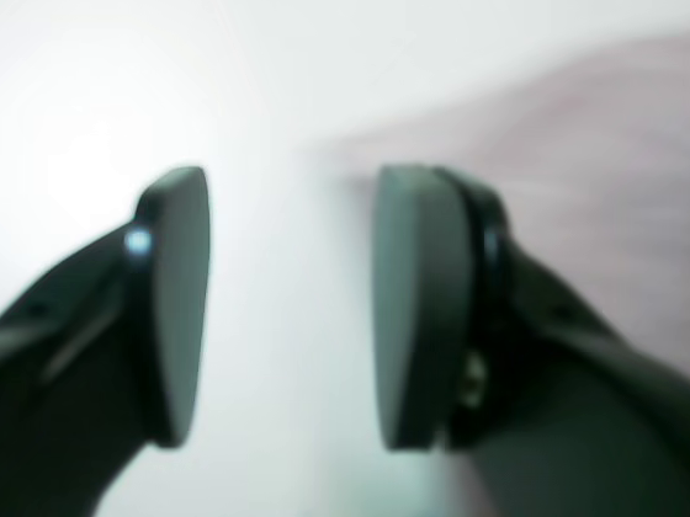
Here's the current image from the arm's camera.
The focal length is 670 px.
How far is the spot at pixel (317, 364) to the spot at pixel (234, 104)? Give it in centimeters. Leave out the unit. 9
i need the depth for the spot at pixel (59, 415)
Give it in centimeters. Leave out the unit. 7
Which is closer to the camera if you compare the spot at pixel (317, 364) and the spot at pixel (155, 297)? spot at pixel (155, 297)
Distance between the spot at pixel (617, 458) and the spot at pixel (59, 415) please
Give it in centimeters. Leave out the unit. 6
Pick the nearer of the spot at pixel (234, 104) and the spot at pixel (523, 395). spot at pixel (523, 395)
